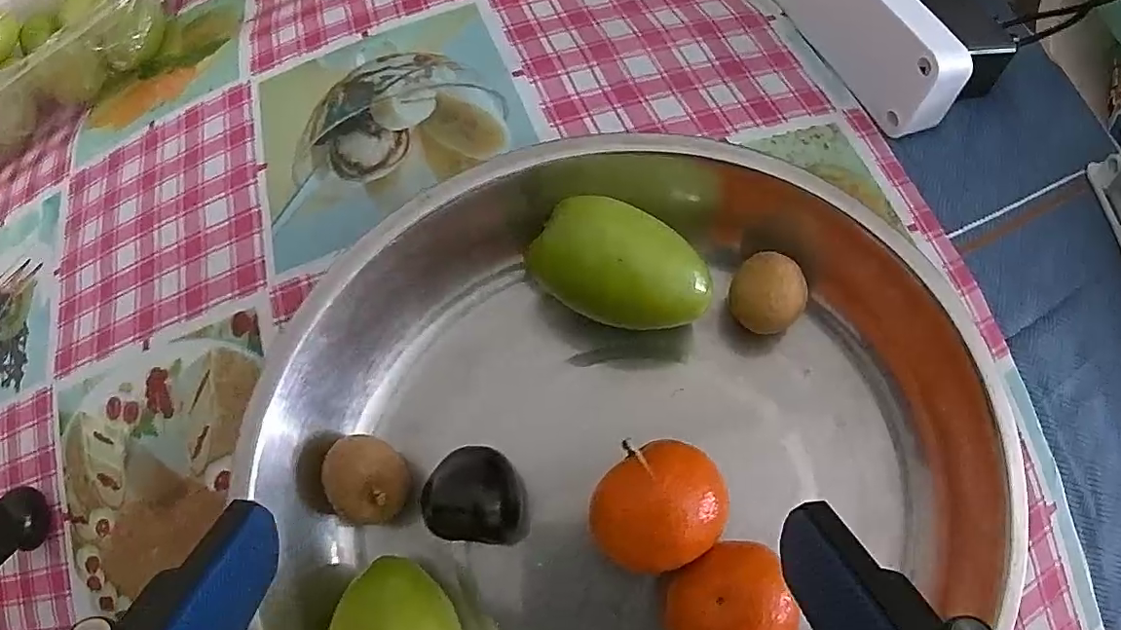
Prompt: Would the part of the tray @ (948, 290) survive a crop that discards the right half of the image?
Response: no

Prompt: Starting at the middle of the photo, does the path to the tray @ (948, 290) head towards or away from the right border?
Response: towards

